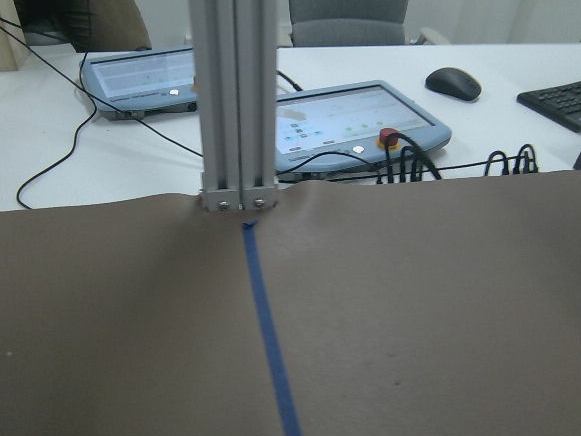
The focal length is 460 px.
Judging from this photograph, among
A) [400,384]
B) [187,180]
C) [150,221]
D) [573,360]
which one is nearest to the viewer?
[400,384]

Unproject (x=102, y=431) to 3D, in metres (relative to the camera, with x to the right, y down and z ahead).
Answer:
(-0.108, 0.123, 0.261)

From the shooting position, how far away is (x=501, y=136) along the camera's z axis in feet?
2.547

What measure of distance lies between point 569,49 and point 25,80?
1196mm

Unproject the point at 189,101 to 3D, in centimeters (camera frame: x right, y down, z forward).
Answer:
(-16.5, -19.0, 75.9)

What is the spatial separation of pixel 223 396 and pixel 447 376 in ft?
0.476

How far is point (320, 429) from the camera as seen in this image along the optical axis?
0.271 m

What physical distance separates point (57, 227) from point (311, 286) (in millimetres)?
221

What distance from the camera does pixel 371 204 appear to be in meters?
0.438

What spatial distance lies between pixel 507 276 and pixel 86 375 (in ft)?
1.050

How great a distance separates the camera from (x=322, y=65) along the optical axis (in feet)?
3.176

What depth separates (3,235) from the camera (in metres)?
0.378

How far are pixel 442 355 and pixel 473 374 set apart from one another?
2.2cm

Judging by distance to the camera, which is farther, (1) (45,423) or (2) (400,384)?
(2) (400,384)

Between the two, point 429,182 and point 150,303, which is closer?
point 150,303

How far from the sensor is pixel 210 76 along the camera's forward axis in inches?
13.58

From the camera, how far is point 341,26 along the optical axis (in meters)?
1.590

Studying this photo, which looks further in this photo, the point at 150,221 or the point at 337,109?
the point at 337,109

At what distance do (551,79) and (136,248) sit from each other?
0.949 metres

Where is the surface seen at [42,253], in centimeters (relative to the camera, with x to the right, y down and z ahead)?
(-19.7, 2.8, 36.5)

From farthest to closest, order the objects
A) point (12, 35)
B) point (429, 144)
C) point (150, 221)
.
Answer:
point (12, 35), point (429, 144), point (150, 221)

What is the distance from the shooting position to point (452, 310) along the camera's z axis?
1.137 feet

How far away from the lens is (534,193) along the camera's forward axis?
18.47 inches
